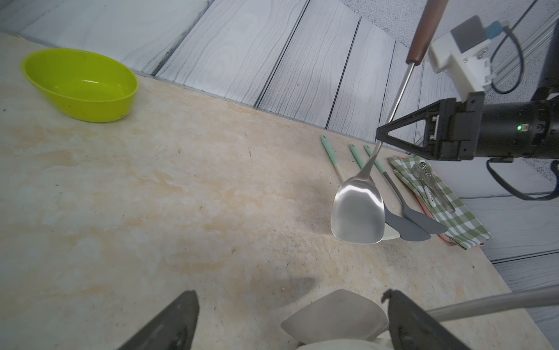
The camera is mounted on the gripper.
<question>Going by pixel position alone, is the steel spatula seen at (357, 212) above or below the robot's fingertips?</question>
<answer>above</answer>
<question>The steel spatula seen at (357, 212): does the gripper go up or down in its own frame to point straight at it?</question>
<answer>down</answer>
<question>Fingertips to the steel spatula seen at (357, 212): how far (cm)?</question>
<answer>approx. 20.9 centimeters</answer>
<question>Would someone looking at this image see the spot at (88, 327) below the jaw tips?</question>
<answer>yes</answer>
